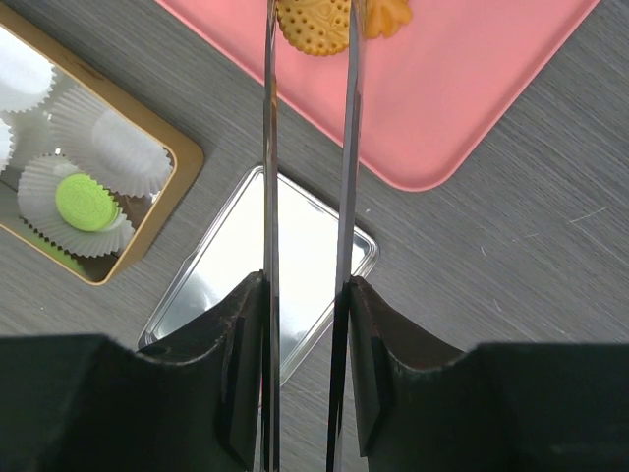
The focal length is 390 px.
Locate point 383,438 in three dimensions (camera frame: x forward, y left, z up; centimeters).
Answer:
(7.7, -1.4, -4.1)

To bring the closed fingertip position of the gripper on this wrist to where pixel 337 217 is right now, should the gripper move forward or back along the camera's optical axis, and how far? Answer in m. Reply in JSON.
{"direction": "forward", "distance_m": 0.147}

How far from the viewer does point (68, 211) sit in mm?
289

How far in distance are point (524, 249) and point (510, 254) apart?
0.011 metres

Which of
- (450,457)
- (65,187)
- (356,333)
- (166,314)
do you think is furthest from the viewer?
(166,314)

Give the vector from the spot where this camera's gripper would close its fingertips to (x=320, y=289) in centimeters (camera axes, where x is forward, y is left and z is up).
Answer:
(16.2, -0.7, -2.6)

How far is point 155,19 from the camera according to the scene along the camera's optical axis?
10.54 inches

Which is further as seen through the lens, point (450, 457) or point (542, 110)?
point (542, 110)

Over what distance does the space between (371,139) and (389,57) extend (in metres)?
0.056

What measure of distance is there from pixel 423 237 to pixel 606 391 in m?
0.273

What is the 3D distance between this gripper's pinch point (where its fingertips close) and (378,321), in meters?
0.057

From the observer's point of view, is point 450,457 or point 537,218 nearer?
point 450,457

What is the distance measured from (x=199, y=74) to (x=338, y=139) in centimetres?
11.1

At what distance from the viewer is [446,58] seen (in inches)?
10.38

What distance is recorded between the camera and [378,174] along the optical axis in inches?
10.81

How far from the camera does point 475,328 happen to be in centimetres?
31.5

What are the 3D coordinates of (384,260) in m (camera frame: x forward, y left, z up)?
(0.304, -0.054, -0.019)

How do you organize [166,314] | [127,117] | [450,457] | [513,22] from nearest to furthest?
1. [450,457]
2. [127,117]
3. [513,22]
4. [166,314]

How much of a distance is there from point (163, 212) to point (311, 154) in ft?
0.378

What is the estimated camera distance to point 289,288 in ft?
1.026

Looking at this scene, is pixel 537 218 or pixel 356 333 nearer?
pixel 356 333

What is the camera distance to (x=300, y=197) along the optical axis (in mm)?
294

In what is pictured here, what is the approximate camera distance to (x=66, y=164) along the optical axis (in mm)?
283

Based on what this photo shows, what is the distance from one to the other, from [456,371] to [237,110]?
0.271 meters

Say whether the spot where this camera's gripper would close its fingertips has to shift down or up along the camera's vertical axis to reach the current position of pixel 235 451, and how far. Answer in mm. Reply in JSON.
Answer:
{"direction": "down", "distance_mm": 31}

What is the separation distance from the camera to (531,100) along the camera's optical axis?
270 millimetres

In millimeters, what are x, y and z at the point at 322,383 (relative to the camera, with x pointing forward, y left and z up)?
(333, -6, -129)
